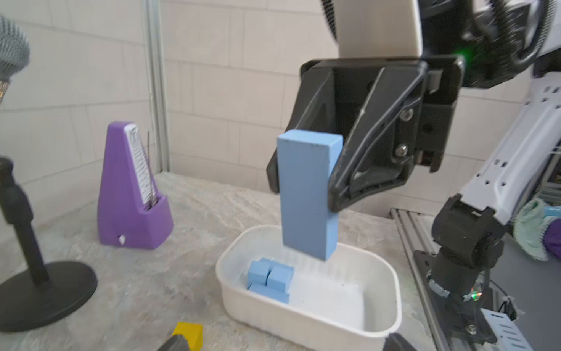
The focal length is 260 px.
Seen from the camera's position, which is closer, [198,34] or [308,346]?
[308,346]

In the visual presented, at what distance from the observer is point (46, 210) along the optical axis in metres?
0.514

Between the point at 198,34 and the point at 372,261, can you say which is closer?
the point at 372,261

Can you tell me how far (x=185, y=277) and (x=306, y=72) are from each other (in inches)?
13.59

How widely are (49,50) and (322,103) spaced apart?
57.9 cm

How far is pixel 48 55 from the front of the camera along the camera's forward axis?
49.5 cm

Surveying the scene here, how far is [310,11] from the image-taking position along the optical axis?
614 mm

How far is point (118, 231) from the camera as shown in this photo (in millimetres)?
436

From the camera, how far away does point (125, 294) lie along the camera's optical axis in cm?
35.6

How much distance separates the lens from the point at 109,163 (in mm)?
415

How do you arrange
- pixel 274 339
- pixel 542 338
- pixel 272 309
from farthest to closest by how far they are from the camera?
pixel 542 338, pixel 274 339, pixel 272 309

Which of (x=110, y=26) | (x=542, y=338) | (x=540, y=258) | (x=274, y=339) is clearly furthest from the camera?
(x=110, y=26)

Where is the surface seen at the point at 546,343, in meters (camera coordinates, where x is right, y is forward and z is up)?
(0.367, 0.326, -0.216)

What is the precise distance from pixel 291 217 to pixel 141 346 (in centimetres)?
27.9

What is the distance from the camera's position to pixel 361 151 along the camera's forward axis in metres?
0.127

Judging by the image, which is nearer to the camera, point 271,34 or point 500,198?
point 500,198

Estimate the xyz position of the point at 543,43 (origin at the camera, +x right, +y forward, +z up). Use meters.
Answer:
(0.261, 0.257, 0.121)

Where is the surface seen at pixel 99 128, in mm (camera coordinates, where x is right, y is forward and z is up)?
(-416, 612, 98)

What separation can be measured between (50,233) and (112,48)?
1.308 feet

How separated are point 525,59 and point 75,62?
0.712 metres

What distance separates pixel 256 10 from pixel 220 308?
61.6 centimetres

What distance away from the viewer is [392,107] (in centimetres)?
13.6

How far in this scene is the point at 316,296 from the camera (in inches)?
14.89
